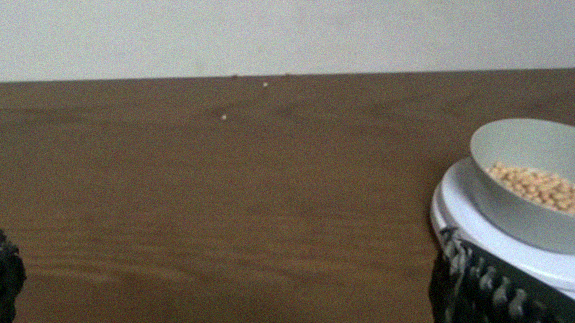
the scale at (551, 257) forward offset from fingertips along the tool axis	15.6 centimetres
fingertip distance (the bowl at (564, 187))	37.6 centimetres
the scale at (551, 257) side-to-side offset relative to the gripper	Right 22.5 centimetres
